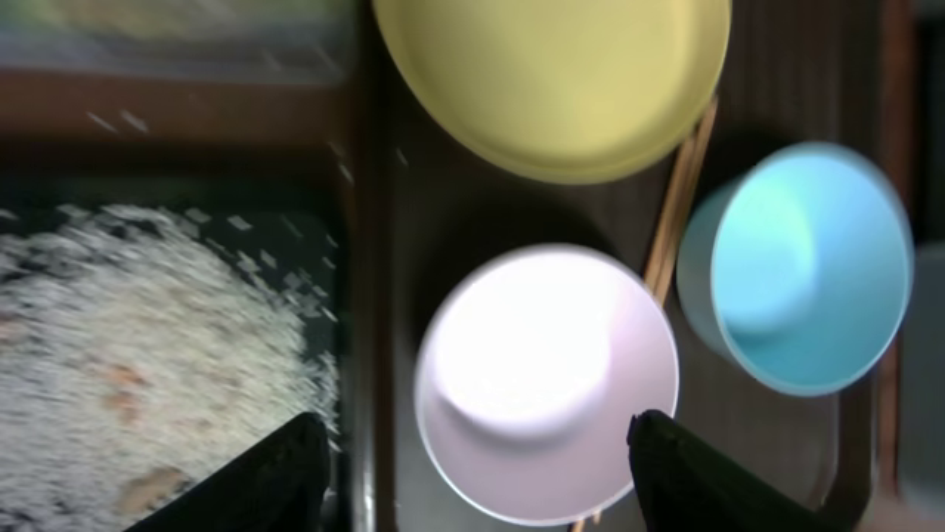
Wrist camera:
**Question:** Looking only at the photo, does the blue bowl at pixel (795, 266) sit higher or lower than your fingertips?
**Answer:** The blue bowl at pixel (795, 266) is higher in the photo.

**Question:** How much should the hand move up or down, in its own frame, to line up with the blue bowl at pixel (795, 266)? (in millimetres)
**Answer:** Go 51mm down.

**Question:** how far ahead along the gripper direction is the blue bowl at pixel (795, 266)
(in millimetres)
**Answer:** About 181mm, forward only.

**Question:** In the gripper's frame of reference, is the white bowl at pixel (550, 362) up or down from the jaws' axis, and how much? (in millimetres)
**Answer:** Move 85mm down.

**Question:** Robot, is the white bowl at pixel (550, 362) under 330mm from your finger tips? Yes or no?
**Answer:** Yes.

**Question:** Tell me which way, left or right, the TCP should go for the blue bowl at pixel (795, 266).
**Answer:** It's right for the blue bowl at pixel (795, 266).

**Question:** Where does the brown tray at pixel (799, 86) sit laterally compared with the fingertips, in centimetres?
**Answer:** 19.6cm right, approximately.

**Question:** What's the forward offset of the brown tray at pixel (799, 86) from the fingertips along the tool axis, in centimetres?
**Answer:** About 23.6cm, forward only.

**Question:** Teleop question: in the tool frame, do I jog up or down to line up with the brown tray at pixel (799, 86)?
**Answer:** You'd move up.

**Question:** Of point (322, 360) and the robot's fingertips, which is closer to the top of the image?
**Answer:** Point (322, 360) is closer to the top edge than the robot's fingertips.

